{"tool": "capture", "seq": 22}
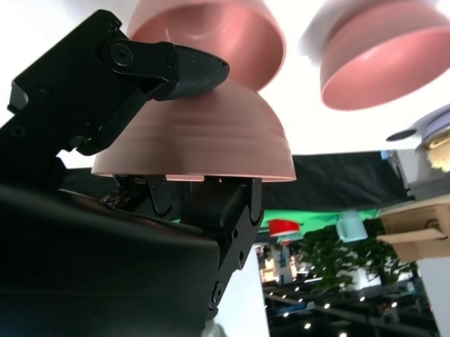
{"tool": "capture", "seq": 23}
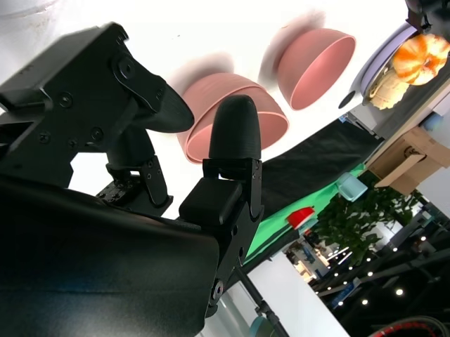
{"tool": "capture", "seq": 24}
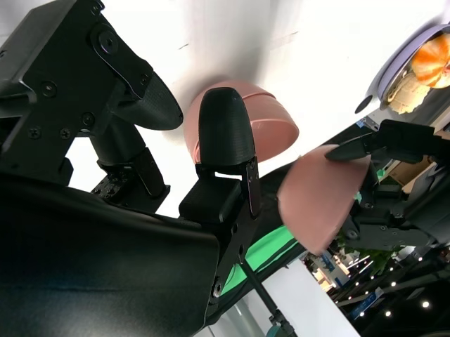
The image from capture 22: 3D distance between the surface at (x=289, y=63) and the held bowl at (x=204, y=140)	23 centimeters
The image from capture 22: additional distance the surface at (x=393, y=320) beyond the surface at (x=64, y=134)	408 centimeters
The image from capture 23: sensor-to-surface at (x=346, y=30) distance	45 centimeters
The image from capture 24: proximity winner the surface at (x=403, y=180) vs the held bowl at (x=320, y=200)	the held bowl at (x=320, y=200)
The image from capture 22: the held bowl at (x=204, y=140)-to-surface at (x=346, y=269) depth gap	321 centimeters
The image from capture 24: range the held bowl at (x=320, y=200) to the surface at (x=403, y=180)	183 centimeters
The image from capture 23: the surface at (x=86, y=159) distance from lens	30 centimeters
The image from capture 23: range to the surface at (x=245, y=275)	102 centimeters
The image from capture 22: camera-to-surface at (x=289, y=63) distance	30 centimeters
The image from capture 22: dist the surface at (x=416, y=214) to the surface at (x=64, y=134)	193 centimeters
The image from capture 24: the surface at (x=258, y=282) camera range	98 centimeters
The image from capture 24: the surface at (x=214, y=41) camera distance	28 centimeters
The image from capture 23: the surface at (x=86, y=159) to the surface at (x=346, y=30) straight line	44 centimeters
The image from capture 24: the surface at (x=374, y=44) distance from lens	50 centimeters
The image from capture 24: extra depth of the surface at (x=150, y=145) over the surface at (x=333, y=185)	7 centimeters
